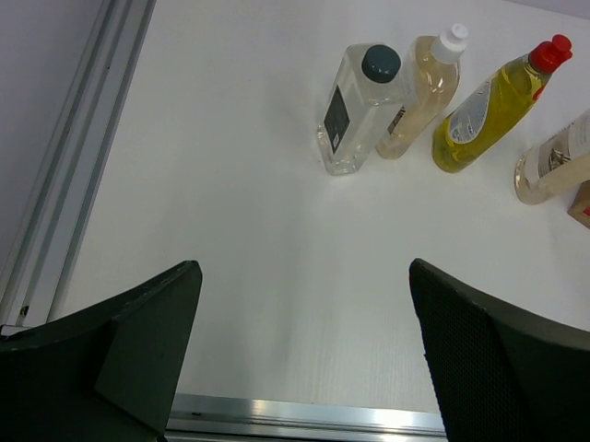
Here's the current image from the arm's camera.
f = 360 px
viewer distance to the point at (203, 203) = 45 cm.
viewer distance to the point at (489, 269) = 48 cm.
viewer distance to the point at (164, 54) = 51 cm.
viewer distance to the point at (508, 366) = 8 cm.
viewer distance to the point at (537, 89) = 38 cm.
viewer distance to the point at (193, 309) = 14 cm.
